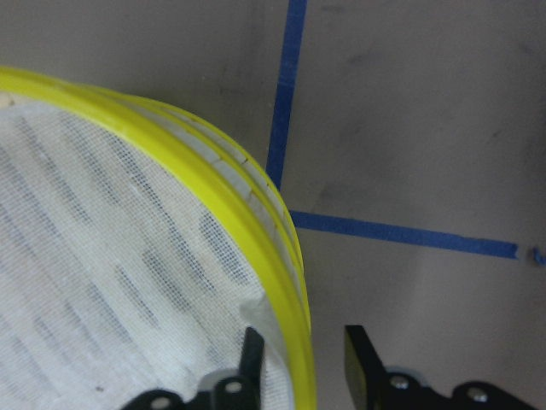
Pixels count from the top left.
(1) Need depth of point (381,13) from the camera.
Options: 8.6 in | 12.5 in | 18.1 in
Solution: 8.6 in
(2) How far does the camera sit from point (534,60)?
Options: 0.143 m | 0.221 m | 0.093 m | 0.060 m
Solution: 0.221 m
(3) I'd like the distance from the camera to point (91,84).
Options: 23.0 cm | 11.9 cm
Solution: 23.0 cm
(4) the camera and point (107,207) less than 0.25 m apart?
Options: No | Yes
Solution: Yes
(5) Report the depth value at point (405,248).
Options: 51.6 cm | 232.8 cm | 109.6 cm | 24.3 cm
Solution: 24.3 cm
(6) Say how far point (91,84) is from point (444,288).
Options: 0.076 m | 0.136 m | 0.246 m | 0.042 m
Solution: 0.246 m
